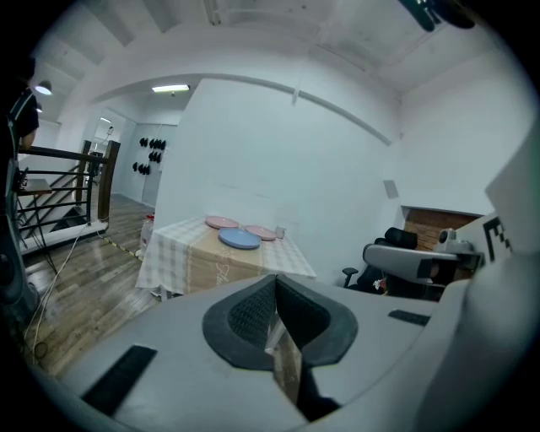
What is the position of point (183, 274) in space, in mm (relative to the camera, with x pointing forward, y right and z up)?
(480, -407, -275)

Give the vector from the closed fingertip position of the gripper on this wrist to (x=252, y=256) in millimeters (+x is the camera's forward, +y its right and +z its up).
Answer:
(468, -102, -143)

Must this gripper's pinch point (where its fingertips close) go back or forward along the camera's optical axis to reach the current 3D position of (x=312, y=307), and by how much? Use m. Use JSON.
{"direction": "back", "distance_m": 0.045}

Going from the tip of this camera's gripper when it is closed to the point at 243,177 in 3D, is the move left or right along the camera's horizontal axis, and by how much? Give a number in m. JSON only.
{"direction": "left", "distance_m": 0.253}

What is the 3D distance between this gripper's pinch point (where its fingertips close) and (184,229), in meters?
0.681

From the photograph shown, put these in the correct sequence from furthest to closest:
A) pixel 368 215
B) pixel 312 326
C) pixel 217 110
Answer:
pixel 368 215 → pixel 217 110 → pixel 312 326

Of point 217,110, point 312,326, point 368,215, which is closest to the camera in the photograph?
point 312,326

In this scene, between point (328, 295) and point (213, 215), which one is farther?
point (213, 215)

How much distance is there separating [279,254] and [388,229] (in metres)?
1.237

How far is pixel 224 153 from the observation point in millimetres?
989

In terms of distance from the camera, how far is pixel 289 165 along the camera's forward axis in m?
1.048

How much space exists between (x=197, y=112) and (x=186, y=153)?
42.6 centimetres

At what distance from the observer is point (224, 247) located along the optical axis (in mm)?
570

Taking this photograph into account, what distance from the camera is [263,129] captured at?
986 mm

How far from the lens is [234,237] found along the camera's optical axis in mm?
710

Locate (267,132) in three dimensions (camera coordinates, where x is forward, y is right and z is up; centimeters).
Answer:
(99.3, -4.1, 72.0)

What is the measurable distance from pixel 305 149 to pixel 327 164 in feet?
0.829

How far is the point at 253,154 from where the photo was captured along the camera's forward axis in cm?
101.1

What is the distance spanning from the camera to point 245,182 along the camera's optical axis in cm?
103.9

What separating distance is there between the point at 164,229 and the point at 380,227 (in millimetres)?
1912

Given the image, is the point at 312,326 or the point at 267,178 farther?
the point at 267,178

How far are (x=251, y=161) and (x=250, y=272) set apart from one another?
2.840 ft

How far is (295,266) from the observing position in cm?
59.8

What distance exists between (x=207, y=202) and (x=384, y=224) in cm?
190.2

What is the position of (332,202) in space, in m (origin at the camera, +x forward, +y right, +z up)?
(1.123, 0.555, 0.117)

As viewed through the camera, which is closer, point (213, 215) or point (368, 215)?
point (213, 215)

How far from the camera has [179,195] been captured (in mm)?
998
